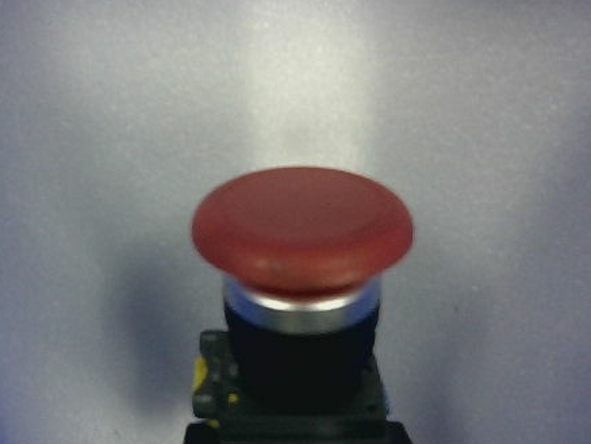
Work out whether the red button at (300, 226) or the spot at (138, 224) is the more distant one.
The spot at (138, 224).
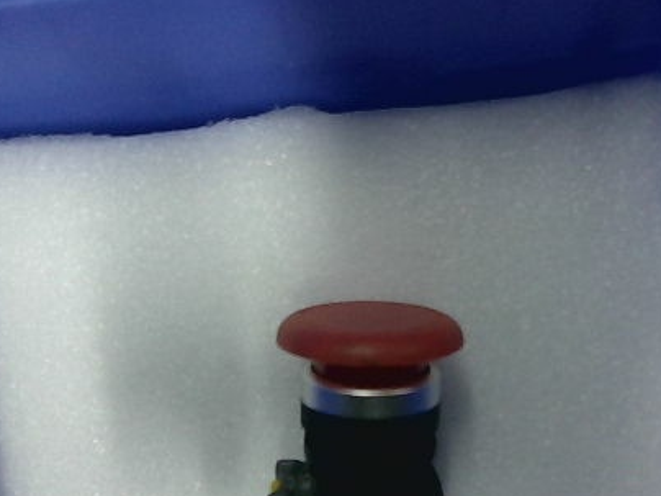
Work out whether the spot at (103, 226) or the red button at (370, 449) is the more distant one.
The spot at (103, 226).
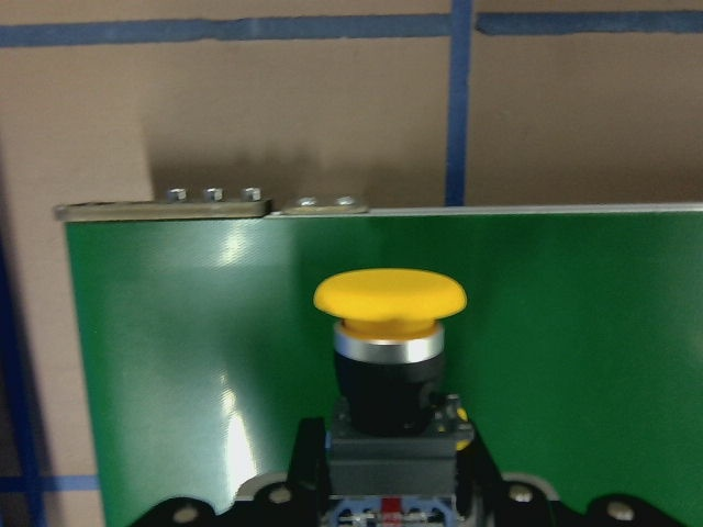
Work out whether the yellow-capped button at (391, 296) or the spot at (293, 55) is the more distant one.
The spot at (293, 55).
